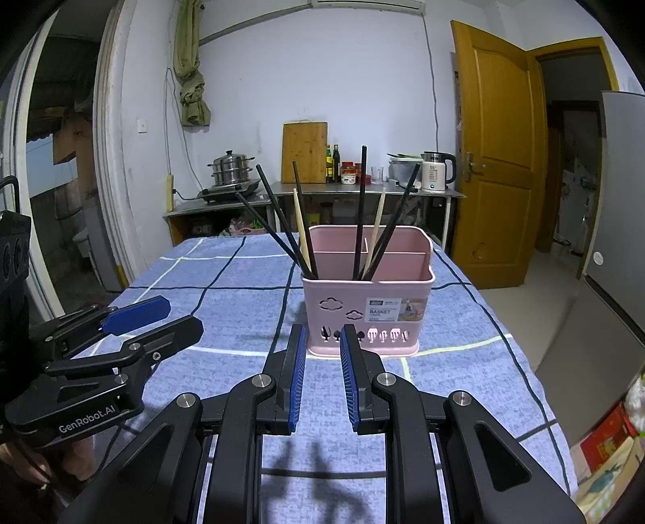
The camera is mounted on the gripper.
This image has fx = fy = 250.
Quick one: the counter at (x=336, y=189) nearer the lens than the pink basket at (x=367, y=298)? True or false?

false

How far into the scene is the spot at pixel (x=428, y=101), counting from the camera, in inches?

52.8 inches

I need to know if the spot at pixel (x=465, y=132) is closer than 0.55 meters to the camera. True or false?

false

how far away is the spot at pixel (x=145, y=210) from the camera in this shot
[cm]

114.7 centimeters

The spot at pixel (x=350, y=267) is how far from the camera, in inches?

11.6 inches

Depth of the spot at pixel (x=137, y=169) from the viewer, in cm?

102.2 centimeters

